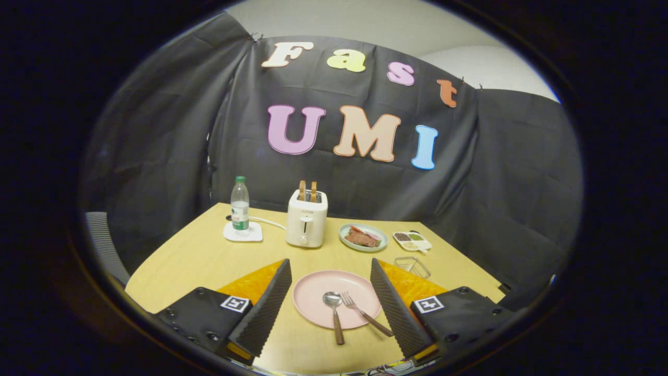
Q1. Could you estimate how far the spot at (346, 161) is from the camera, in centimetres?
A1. The depth is 90.0 centimetres.

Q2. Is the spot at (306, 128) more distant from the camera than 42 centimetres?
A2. Yes

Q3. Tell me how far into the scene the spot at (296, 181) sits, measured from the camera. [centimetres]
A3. 88.4 centimetres or so.

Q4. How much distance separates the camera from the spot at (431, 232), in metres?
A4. Estimated at 0.828 metres.

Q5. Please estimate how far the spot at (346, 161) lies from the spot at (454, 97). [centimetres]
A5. Best guess: 107.5 centimetres.

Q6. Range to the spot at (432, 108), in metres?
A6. 0.868 metres or so.

